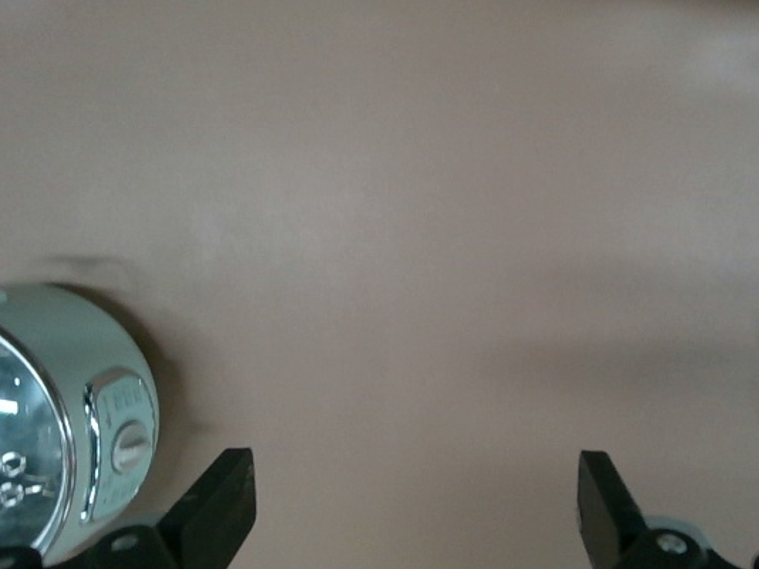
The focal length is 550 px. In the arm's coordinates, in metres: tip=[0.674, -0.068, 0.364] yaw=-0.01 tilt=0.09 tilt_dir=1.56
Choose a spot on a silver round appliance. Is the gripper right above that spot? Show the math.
Silver round appliance: at (54, 427)
Spot straight below the gripper: (441, 338)
Error right in the image ~ -0.285 m
Error up in the image ~ -0.045 m
Image right, in the arm's axes = (cos(yaw), sin(yaw)) = (cos(-0.01), sin(-0.01)) = (1.000, -0.010)
Image up, in the arm's axes = (-sin(yaw), cos(yaw)) = (0.010, 1.000)
Move = error right * image right + error up * image up = -0.285 * (1.000, -0.010) + (-0.045) * (0.010, 1.000) = (-0.285, -0.042) m
Goal = tip + move = (0.674, -0.068) + (-0.285, -0.042) = (0.389, -0.110) m
Distance to move = sqrt((-0.285)**2 + (-0.042)**2) = 0.288 m
Lined up (within 0.02 m)? 0.288 >= 0.02, so no
